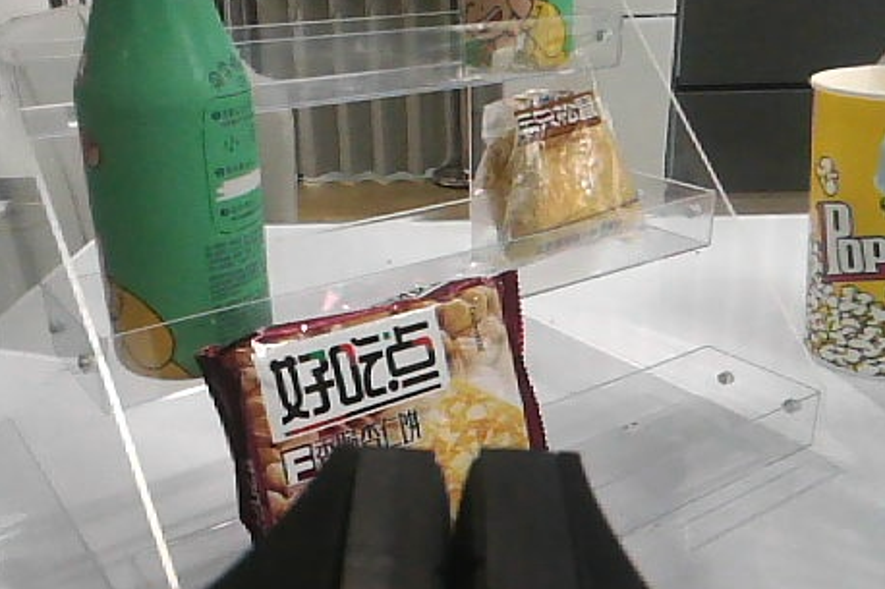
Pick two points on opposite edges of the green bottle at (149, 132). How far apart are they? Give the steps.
Actual span ≈ 6.4 cm
Edge pixels: (81, 142), (256, 117)
Apparent span = √((256 - 81)² + (142 - 117)²) = 177 px
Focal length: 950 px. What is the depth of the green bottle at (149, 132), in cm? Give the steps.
Distance from the camera = focal length · actual span / apparent span = 950 · 6.4 / 177 = 34.4 cm
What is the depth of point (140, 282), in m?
0.366
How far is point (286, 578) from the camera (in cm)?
8.5
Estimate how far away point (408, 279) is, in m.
0.417
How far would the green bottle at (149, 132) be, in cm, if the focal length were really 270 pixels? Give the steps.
Distance from the camera = focal length · actual span / apparent span = 270 · 6.4 / 177 = 9.8 cm
